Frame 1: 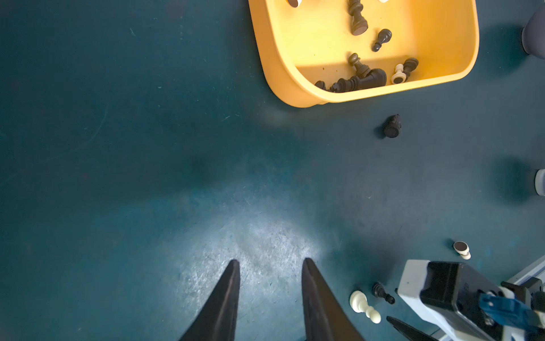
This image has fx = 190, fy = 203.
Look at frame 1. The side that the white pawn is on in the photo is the right.
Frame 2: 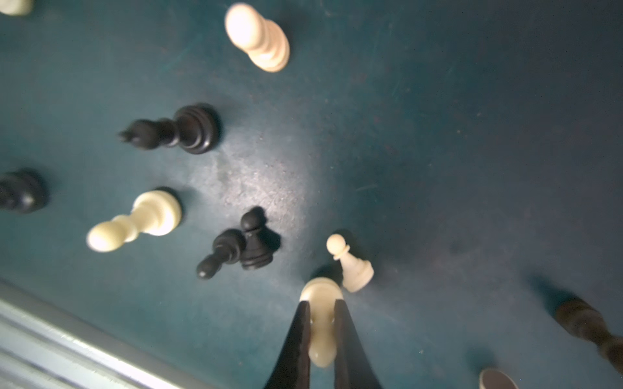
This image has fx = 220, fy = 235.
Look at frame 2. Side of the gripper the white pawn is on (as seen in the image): left
